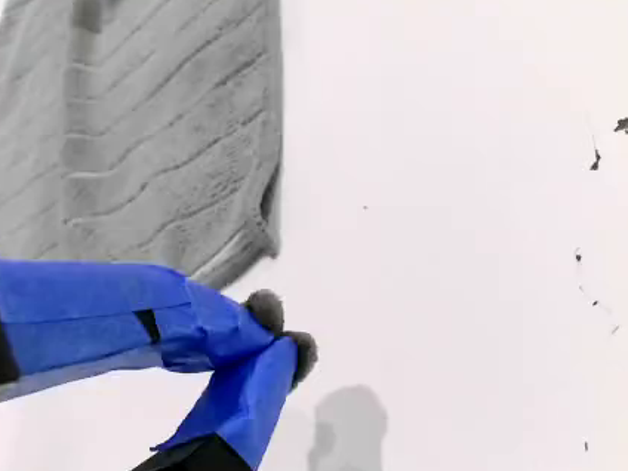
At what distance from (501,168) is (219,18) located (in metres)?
0.174

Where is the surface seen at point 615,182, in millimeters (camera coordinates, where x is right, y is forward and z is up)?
(62, 136, 11)

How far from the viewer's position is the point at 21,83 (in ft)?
1.508

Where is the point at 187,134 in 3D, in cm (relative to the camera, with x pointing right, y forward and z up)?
(-5.0, 27.3, 4.0)

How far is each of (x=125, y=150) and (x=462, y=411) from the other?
220 mm

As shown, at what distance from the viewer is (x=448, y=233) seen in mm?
161

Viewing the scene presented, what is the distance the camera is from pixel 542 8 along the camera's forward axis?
0.166 meters

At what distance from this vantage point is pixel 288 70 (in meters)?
0.237

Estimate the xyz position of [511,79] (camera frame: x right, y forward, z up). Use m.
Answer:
(0.048, 0.165, 0.038)

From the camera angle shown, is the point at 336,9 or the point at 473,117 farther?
the point at 336,9

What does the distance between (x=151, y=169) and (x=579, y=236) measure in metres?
0.193

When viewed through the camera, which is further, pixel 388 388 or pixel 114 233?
pixel 114 233

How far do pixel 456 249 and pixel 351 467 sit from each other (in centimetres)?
5.7

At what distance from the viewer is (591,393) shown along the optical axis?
124 mm

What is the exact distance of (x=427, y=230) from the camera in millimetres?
166

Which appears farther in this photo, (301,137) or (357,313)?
(301,137)

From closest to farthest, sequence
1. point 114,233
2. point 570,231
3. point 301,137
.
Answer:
point 570,231, point 301,137, point 114,233

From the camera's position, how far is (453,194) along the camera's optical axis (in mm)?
164

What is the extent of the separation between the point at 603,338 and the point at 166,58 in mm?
247

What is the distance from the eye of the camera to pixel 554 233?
0.141 metres

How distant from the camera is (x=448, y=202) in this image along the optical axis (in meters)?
0.165

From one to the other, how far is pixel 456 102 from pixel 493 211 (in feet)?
0.116

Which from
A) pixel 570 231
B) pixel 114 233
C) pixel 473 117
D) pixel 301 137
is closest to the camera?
pixel 570 231
